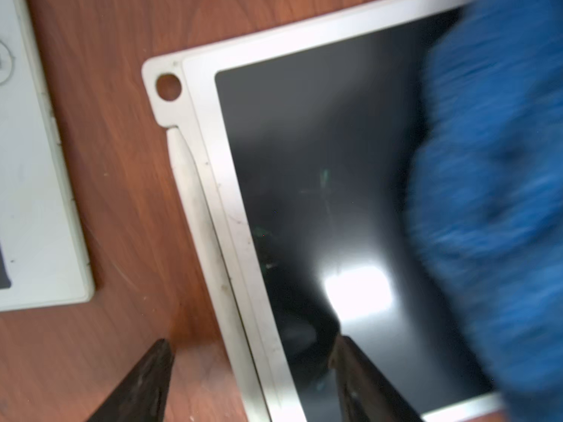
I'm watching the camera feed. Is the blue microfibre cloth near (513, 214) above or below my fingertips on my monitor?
Above.
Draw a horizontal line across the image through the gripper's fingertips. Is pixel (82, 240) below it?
No.
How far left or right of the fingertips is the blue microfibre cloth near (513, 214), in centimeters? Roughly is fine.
Right by 7 cm.
